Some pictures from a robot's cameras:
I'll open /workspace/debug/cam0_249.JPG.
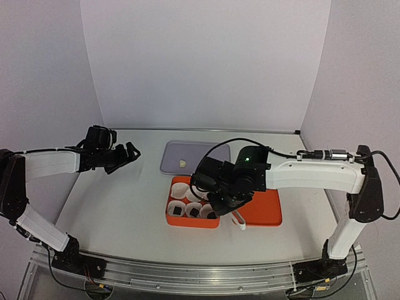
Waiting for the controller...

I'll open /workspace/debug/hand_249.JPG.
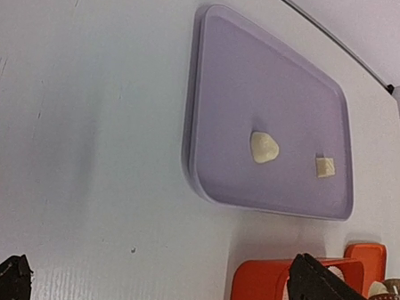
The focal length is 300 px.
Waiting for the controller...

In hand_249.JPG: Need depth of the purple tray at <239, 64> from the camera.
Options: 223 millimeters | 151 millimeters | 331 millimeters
331 millimeters
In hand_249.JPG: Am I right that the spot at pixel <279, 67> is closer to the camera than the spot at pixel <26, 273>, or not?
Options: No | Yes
No
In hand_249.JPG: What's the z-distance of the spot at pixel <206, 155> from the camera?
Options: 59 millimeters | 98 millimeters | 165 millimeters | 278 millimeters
278 millimeters
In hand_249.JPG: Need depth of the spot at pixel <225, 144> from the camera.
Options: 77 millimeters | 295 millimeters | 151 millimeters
295 millimeters
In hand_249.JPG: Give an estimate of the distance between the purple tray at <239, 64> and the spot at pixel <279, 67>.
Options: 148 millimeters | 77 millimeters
77 millimeters
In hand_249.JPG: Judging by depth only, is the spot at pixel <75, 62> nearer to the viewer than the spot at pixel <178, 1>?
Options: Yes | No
Yes
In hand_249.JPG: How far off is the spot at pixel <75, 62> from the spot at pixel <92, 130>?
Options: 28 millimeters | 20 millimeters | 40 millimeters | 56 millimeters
56 millimeters
